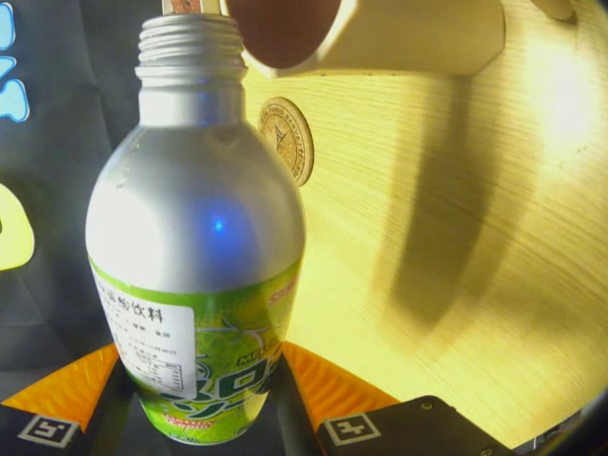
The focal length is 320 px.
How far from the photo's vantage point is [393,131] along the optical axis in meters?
0.214

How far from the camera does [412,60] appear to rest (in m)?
0.108

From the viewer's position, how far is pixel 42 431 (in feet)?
0.155

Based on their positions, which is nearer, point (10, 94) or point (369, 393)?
point (369, 393)

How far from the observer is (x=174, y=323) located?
75 mm

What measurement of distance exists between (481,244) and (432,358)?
4.73 inches

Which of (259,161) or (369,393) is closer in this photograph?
(259,161)

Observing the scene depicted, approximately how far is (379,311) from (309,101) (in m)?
0.224

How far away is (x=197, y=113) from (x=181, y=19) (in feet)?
0.096

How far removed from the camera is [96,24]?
1.462 ft

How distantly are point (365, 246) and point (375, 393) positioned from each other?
18.5 centimetres

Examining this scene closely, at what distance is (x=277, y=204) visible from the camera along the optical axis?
0.266ft

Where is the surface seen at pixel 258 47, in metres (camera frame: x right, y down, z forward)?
(-0.013, -0.084, 0.113)

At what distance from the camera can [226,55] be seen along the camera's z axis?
0.069 metres

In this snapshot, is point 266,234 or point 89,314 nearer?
point 266,234

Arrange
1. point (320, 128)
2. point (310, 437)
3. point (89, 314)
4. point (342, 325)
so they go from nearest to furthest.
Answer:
1. point (310, 437)
2. point (320, 128)
3. point (342, 325)
4. point (89, 314)

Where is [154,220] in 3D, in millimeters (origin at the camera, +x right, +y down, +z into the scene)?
(-32, -2, 65)

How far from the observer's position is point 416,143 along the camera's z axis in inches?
7.95

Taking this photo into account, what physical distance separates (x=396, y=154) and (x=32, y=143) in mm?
707

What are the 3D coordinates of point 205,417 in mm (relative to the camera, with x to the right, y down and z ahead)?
(-32, 88, 105)

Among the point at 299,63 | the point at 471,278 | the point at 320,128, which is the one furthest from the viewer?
the point at 320,128

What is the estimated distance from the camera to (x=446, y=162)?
18.9 centimetres
